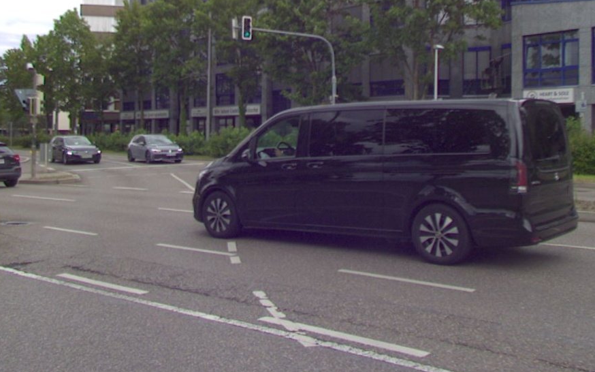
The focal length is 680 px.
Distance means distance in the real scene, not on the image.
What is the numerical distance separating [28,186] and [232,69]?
123 feet

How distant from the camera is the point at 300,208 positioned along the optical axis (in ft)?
29.8

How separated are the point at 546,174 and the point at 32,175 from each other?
17.1 metres

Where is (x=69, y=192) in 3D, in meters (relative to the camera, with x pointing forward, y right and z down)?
(19.92, -6.77, 0.19)

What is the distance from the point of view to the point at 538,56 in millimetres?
35882

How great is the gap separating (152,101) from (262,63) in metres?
23.9

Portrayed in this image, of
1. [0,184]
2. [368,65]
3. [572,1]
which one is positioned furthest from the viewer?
[368,65]

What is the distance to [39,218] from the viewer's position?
12918 millimetres

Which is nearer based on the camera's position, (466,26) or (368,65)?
(466,26)

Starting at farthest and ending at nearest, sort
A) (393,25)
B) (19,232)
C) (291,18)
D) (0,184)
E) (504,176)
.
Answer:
(291,18) → (393,25) → (0,184) → (19,232) → (504,176)

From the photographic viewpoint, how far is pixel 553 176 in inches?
271

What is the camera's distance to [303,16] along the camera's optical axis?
41855mm

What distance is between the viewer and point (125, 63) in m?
59.5

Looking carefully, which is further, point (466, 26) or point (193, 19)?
point (193, 19)

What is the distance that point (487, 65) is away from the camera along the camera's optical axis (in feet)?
139

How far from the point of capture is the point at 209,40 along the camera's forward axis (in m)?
51.7

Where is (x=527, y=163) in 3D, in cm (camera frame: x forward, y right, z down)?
(695, 230, -23)

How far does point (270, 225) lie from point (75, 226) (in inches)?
166

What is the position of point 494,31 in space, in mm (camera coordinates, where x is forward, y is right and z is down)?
(41975, 12140, -9265)

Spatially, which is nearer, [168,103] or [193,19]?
[193,19]

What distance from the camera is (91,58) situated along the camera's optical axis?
6539 centimetres

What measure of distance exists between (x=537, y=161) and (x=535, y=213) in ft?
1.67

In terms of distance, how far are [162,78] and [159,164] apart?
2549 centimetres
